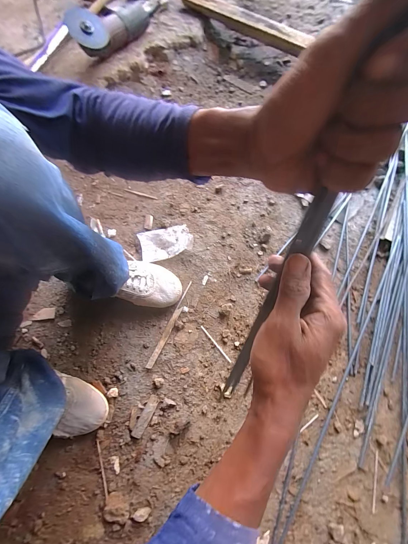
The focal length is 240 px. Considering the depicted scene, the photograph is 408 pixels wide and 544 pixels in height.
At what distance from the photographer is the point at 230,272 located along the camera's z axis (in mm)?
610

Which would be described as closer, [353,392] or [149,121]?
[149,121]

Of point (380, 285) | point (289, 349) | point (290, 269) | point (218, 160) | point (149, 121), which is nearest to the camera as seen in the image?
point (289, 349)

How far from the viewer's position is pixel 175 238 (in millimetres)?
630

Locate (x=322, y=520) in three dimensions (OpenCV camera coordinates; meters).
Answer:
(0.226, 0.474, 0.407)

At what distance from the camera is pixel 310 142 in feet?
0.573

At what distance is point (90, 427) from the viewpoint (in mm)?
460

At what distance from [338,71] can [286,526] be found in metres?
0.666

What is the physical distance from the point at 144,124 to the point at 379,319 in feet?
2.011

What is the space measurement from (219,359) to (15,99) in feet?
1.669

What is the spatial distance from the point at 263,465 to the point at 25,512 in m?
0.558

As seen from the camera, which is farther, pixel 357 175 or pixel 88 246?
pixel 88 246

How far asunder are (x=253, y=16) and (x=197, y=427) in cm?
118.5

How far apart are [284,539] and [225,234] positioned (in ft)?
2.133

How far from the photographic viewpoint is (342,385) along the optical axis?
495mm

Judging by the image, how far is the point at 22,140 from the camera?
18.8 centimetres

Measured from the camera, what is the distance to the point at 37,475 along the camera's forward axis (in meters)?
0.454

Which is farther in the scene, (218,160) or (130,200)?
(130,200)

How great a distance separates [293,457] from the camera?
1.484ft

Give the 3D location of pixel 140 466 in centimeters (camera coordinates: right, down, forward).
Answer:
(-12.9, 39.6, 46.2)

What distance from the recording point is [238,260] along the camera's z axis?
624 mm

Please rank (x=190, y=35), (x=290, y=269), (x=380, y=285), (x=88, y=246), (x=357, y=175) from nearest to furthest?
(x=357, y=175), (x=290, y=269), (x=88, y=246), (x=380, y=285), (x=190, y=35)

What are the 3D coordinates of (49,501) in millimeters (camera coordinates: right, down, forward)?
(-297, 442, 440)
